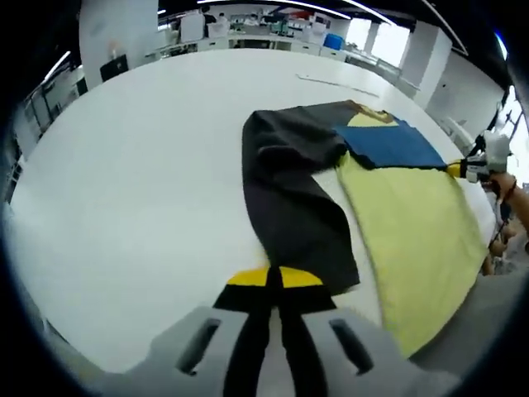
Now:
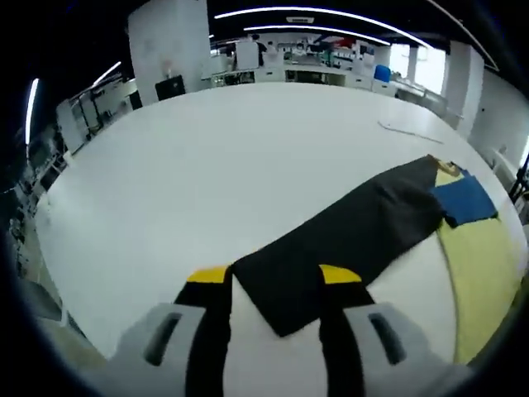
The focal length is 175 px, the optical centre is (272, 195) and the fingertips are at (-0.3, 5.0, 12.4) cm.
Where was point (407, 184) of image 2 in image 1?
[304, 118]
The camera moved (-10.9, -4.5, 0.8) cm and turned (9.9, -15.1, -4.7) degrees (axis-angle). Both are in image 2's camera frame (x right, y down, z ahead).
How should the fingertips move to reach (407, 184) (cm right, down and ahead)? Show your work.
Match in image 1: (304, 118)
Lens distortion: too large to triangulate
Depth: about 21.9 cm
Right of the camera: about 21.9 cm
Down from the camera: about -1.9 cm
From the fingertips = (right, down, depth) - fingertips = (21.9, -1.9, 21.9) - (-0.3, 5.0, 12.4) = (22.2, -6.9, 9.5) cm
Between the fingers? no
